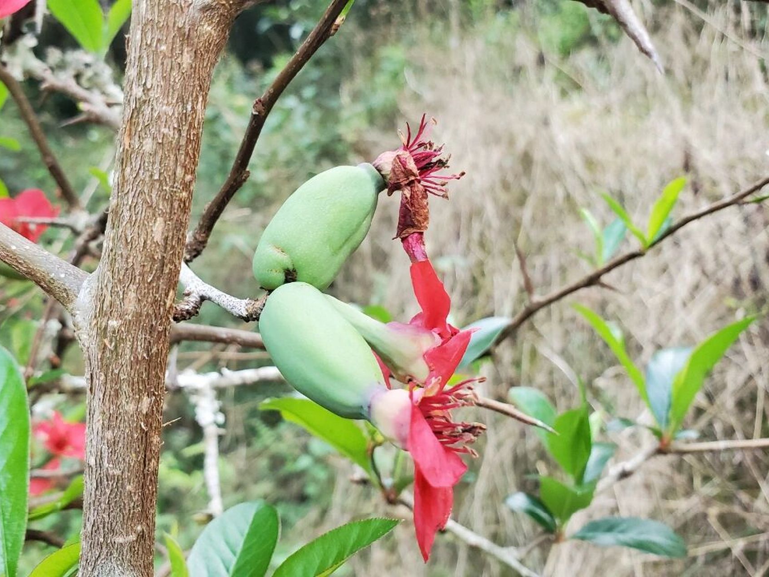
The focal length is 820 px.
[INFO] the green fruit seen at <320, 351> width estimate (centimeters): 1.6
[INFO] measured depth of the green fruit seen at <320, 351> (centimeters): 14.9
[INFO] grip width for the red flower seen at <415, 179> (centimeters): 1.7
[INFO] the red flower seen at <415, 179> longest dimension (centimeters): 3.1
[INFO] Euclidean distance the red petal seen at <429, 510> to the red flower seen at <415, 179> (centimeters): 6.9
